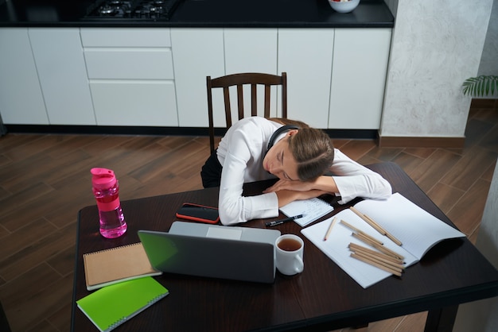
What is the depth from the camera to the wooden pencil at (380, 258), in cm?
145.9
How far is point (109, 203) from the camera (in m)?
1.549
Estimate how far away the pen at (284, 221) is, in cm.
162.8
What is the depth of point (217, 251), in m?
1.329
